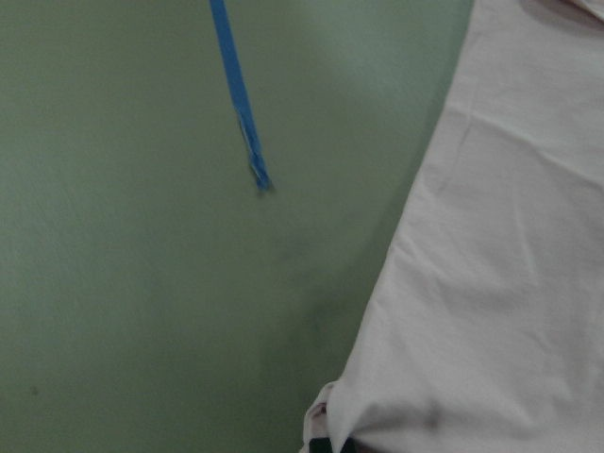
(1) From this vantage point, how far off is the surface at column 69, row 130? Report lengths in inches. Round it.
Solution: 11 in
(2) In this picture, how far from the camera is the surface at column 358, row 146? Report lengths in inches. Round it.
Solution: 9 in
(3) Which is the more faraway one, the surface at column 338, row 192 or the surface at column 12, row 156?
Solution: the surface at column 12, row 156
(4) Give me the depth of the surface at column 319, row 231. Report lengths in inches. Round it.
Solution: 9 in
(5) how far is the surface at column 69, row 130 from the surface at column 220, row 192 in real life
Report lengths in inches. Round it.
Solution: 5 in
